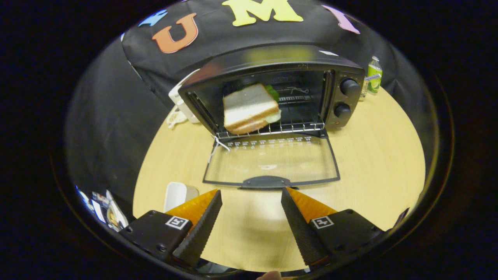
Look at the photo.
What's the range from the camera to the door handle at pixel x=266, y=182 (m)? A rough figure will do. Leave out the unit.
0.23

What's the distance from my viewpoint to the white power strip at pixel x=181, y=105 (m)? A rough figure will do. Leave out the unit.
0.33

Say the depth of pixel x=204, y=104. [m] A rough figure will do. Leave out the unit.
0.24

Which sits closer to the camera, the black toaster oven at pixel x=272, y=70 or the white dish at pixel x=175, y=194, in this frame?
black toaster oven

